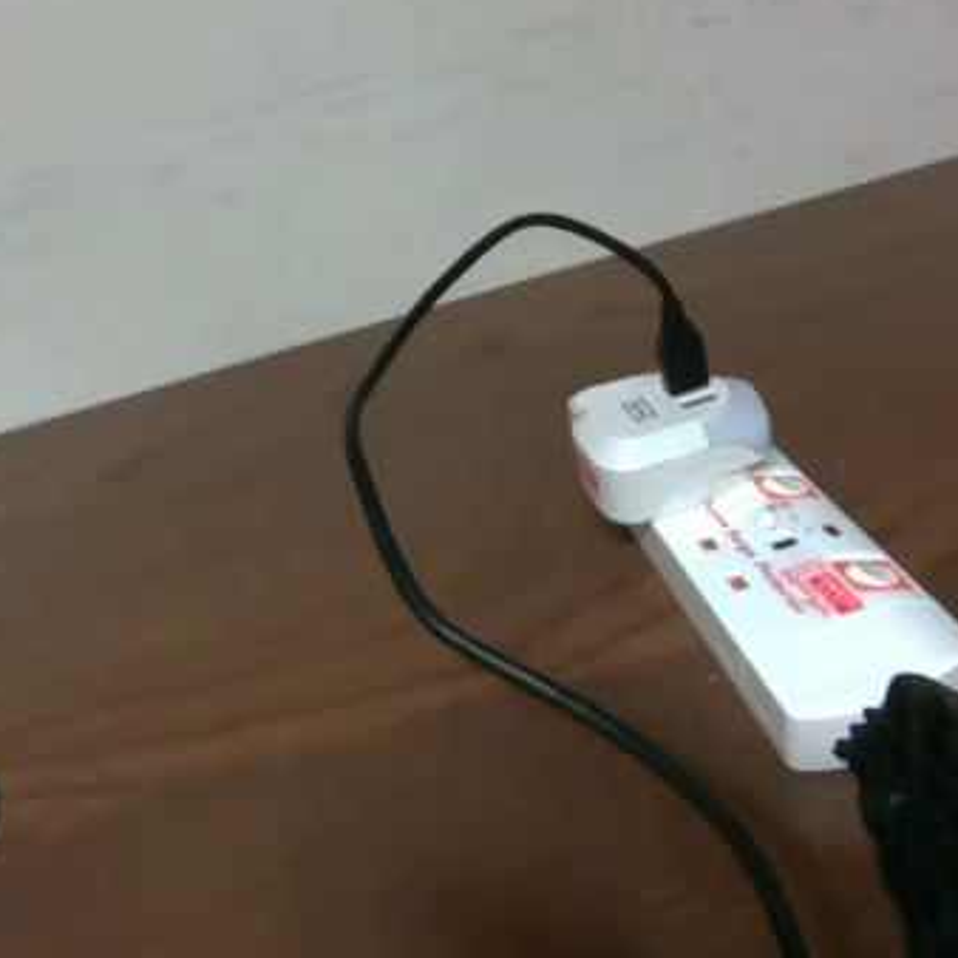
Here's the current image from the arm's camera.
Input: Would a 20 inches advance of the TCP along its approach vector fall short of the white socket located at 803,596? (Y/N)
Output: N
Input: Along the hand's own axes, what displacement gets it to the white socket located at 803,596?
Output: right: 5.1 inches, down: 3.6 inches, forward: 6.7 inches
